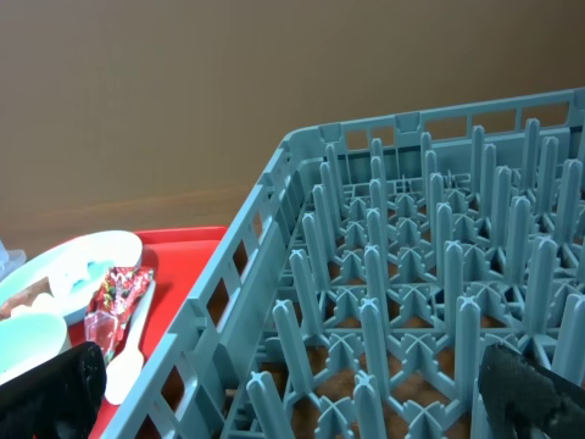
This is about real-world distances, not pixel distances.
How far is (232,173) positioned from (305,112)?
158mm

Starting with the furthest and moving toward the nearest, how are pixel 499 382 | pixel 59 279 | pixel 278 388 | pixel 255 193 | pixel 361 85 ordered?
pixel 361 85, pixel 59 279, pixel 255 193, pixel 278 388, pixel 499 382

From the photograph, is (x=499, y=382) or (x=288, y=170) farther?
(x=288, y=170)

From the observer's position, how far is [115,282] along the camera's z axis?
419 mm

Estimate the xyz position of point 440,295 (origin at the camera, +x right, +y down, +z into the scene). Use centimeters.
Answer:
(12.5, 6.4, 33.4)

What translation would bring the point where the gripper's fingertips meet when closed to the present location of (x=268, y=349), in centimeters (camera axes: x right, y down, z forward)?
(-1.9, 7.0, 22.3)

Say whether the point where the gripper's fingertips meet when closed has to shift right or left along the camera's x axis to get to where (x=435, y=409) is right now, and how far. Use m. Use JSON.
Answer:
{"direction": "right", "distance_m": 0.085}

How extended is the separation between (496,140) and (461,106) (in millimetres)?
57

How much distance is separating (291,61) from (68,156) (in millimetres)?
423

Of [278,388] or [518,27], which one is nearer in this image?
[278,388]

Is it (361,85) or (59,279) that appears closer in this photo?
(59,279)

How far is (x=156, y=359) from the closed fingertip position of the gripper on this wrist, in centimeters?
14.2

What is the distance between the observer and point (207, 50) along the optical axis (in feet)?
1.812

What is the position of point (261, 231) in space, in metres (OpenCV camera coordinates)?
(-0.030, 0.011, 0.390)

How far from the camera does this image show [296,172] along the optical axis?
49.6cm

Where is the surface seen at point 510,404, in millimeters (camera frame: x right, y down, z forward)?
(46, 39, 83)

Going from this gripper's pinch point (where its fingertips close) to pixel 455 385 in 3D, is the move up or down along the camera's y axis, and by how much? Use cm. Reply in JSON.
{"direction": "down", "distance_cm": 7.2}

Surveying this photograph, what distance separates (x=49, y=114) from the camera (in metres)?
0.643

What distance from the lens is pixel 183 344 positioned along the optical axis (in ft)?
0.754

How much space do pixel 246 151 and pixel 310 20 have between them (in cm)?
21.1

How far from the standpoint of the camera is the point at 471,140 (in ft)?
1.538

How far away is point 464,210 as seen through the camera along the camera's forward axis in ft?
1.414

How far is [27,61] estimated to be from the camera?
603mm

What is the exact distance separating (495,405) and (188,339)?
19.0cm

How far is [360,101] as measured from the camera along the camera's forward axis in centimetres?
55.5

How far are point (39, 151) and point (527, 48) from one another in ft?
2.512

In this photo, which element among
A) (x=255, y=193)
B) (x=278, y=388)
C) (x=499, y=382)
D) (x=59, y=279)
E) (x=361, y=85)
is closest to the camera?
(x=499, y=382)
